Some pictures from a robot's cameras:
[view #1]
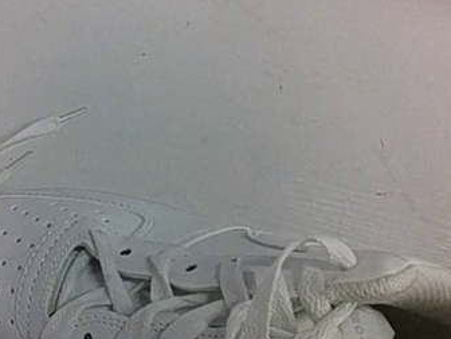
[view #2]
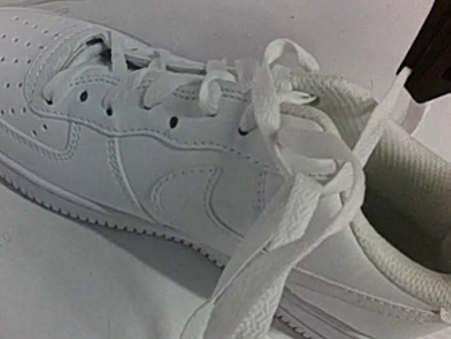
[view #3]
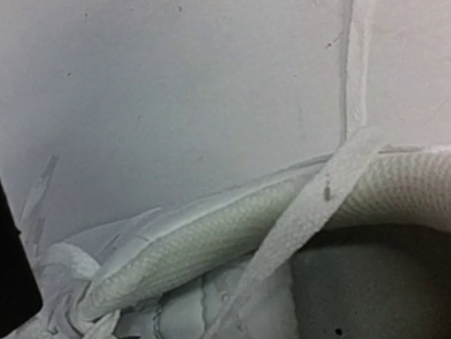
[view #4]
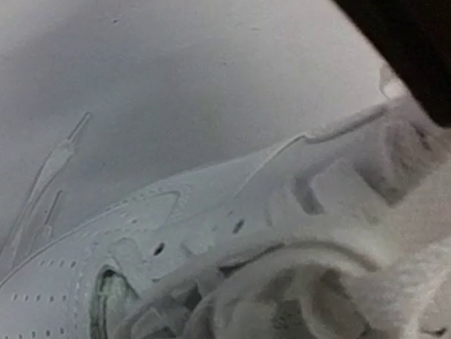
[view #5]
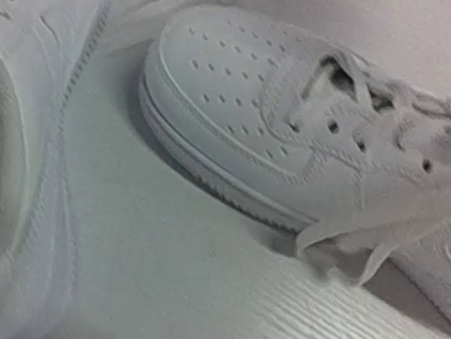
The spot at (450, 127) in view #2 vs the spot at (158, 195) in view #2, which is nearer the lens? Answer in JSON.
{"result": "spot at (158, 195) in view #2"}

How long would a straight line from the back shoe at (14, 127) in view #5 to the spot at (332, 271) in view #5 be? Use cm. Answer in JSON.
{"result_cm": 16.7}

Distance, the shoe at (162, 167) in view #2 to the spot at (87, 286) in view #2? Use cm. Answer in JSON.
{"result_cm": 8.5}

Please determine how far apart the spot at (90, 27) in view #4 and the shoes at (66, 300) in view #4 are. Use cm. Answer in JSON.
{"result_cm": 16.9}

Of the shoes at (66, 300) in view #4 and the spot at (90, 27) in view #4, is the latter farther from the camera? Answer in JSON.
{"result": true}

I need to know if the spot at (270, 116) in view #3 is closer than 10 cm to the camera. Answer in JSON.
{"result": false}

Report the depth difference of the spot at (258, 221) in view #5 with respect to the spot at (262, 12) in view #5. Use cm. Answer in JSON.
{"result_cm": -4.2}

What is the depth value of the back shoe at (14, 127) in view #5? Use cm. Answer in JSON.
{"result_cm": 14.1}

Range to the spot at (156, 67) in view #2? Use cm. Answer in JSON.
{"result_cm": 16.7}

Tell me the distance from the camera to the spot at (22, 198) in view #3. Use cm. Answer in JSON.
{"result_cm": 29.3}

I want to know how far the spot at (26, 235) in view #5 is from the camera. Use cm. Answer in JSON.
{"result_cm": 14.2}

